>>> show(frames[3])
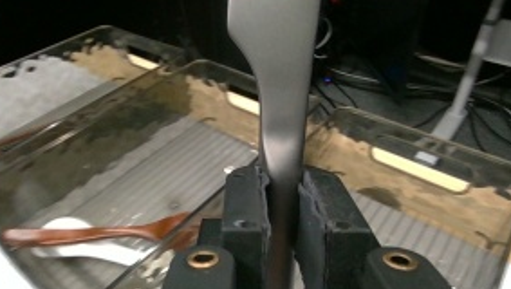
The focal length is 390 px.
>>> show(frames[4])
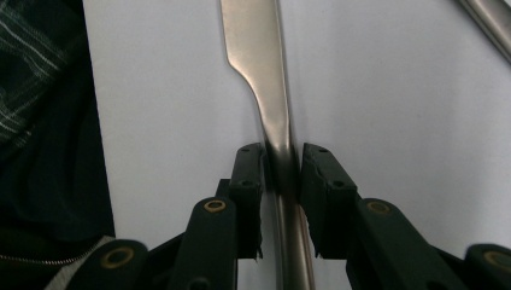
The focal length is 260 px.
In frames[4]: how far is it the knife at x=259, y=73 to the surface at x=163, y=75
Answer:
1.3 inches
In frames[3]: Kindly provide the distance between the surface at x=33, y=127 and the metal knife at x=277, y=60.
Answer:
18.4 inches
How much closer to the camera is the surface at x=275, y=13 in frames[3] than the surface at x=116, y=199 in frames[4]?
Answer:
1.0 inches
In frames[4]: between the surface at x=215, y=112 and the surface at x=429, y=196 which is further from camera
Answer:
The surface at x=429, y=196
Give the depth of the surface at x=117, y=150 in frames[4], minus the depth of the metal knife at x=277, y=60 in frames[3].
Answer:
0.8 inches
